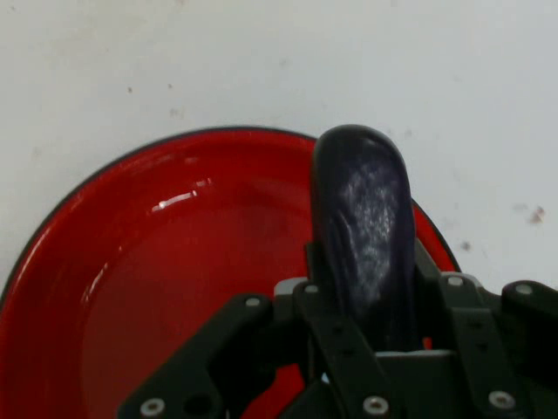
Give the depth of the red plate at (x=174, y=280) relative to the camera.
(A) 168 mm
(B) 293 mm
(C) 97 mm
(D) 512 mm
B
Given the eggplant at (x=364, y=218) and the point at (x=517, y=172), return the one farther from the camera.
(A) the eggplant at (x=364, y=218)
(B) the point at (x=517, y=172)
B
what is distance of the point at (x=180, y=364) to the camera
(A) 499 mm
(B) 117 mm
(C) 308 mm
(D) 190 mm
B
